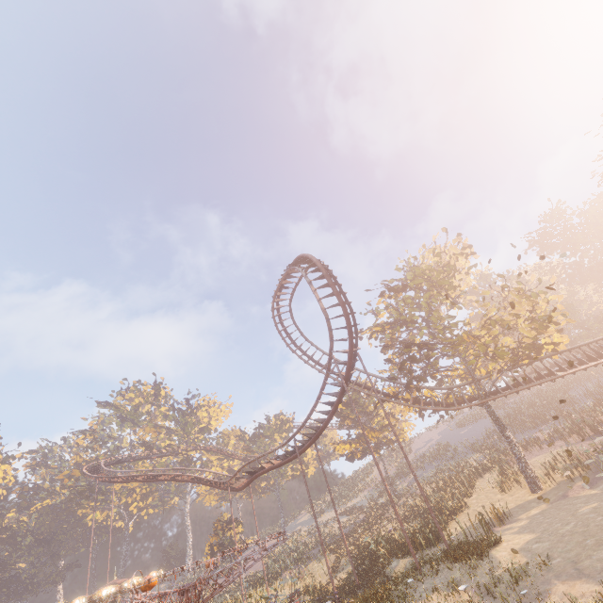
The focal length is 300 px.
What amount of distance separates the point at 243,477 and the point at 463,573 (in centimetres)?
1863

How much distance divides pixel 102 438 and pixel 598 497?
79.9 meters

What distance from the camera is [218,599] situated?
32.6 metres

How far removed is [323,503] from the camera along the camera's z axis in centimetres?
6266

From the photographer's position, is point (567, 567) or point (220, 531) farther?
point (220, 531)

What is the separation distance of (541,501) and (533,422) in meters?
23.6

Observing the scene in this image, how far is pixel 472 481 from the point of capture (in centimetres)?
2955

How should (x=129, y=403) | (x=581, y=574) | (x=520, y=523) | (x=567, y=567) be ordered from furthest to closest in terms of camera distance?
(x=129, y=403)
(x=520, y=523)
(x=567, y=567)
(x=581, y=574)

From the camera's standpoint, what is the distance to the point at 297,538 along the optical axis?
45.8 metres

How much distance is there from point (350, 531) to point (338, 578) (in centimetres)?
965

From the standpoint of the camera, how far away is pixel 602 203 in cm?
6172

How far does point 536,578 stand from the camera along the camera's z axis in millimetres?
10039

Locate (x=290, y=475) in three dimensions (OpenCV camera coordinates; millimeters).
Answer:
(-2044, 32792, 56875)

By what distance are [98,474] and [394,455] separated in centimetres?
5284

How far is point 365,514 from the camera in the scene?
40.6 meters

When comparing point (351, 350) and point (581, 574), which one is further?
point (351, 350)

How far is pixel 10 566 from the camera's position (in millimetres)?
50281

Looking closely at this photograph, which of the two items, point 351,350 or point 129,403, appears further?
point 129,403

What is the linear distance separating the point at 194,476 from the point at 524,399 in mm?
57588

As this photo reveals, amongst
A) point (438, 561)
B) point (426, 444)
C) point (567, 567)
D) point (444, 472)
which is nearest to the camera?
point (567, 567)

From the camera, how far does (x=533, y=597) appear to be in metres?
9.15

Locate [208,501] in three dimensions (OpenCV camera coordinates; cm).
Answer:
(-1841, 3972, 5981)

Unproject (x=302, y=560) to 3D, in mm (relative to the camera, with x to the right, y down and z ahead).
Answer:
(155, 28281, 32969)
